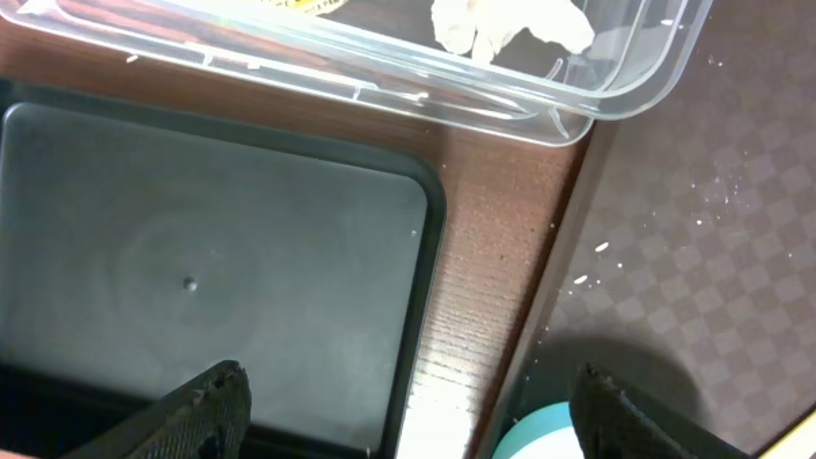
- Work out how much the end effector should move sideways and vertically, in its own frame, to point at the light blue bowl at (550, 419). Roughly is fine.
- It's 70 mm to the right and 105 mm down in the gripper's frame.
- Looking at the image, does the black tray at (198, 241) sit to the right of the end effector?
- No.
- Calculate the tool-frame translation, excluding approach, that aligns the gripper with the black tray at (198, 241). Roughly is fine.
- The alignment correction needed for the black tray at (198, 241) in the tool frame is 118 mm to the left and 42 mm down.
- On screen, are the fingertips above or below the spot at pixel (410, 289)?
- In the image, the fingertips are below the spot at pixel (410, 289).
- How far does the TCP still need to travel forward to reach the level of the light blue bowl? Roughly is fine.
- 81 mm.
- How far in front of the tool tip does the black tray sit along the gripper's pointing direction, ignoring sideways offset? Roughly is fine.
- 149 mm along the approach axis.
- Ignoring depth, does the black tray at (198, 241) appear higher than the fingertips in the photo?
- Yes.
